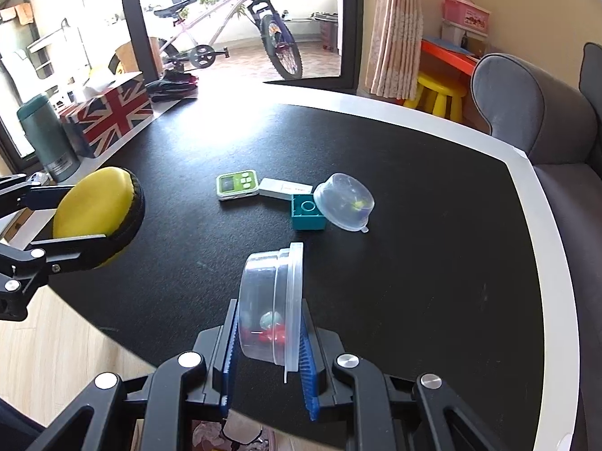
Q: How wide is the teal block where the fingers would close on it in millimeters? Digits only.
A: 27
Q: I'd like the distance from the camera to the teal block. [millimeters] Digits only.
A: 251
